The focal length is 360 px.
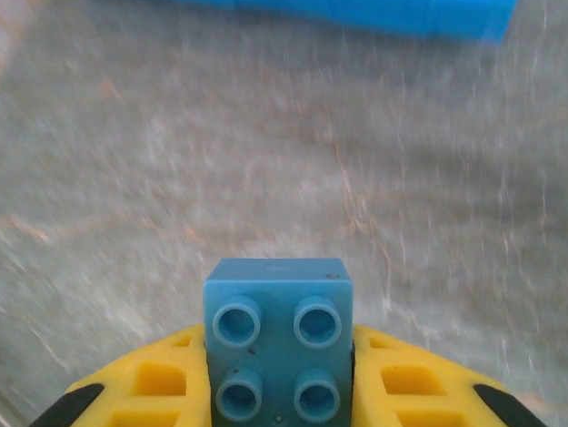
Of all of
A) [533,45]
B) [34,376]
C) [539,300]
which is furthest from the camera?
[34,376]

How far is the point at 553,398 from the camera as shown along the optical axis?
0.585 ft

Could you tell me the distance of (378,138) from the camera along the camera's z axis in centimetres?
24.0

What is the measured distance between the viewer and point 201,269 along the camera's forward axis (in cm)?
26.0

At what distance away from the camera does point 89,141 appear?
329 mm

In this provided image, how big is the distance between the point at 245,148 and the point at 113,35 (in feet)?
0.692

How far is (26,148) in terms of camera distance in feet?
1.170

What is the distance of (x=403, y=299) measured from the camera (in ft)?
0.694

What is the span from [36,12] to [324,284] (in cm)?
51.0

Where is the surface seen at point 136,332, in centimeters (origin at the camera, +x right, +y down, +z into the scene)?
(-11.0, 8.9, 26.5)

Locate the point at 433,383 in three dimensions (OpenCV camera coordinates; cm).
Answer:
(2.8, 3.2, 6.6)

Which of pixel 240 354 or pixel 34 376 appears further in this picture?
pixel 34 376

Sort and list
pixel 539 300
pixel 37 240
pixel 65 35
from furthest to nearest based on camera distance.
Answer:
pixel 65 35
pixel 37 240
pixel 539 300

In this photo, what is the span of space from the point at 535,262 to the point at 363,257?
94 mm

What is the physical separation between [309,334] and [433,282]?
6.24 inches

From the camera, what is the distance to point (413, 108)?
23.8cm

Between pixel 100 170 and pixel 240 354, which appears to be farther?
pixel 100 170

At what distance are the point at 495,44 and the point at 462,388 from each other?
0.804 ft

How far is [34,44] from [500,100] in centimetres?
46.6

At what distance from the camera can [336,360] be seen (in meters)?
0.075

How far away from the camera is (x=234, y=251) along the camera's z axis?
0.255 m

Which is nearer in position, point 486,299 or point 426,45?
point 486,299

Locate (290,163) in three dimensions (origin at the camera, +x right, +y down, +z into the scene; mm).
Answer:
(5, -36, 257)
